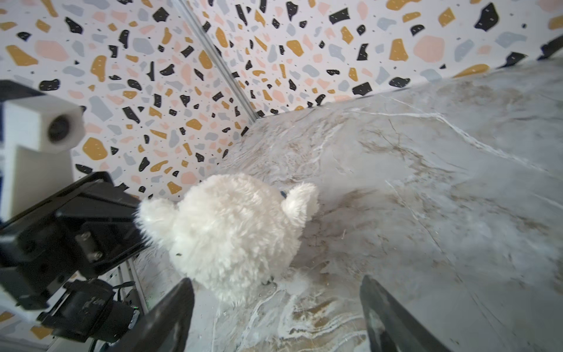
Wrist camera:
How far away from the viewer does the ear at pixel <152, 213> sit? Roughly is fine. about 15 cm
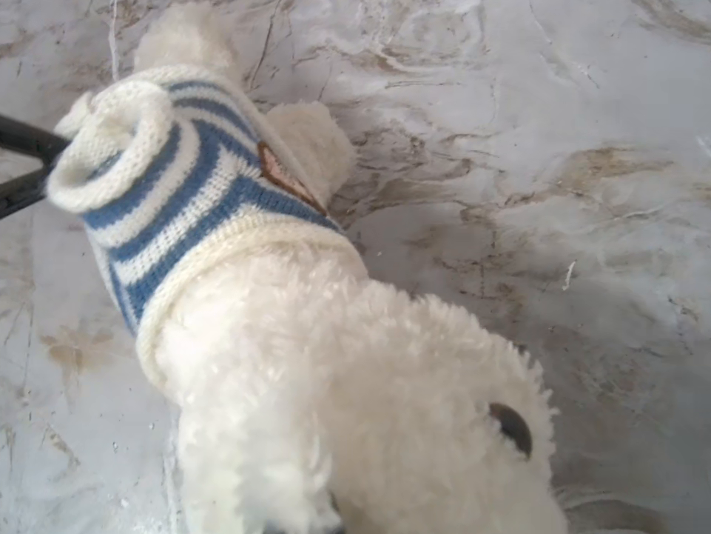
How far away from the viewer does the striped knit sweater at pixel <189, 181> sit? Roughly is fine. about 18 cm
